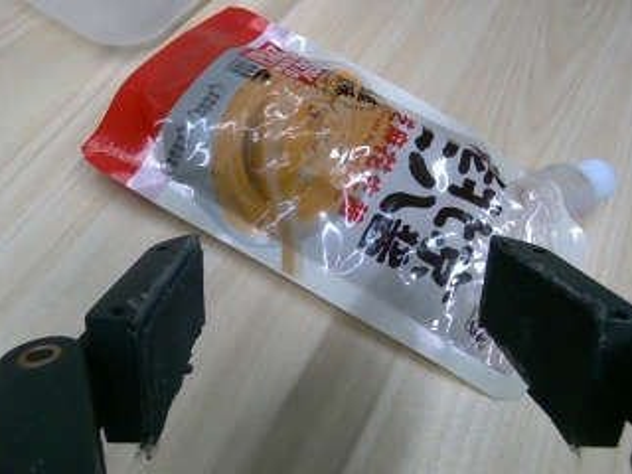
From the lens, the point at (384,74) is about 0.182m away.
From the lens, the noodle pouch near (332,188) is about 0.135m away.
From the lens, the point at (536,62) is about 0.200m away.
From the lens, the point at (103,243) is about 0.133m away.
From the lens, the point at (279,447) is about 0.118m away.
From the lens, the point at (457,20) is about 0.204m away.
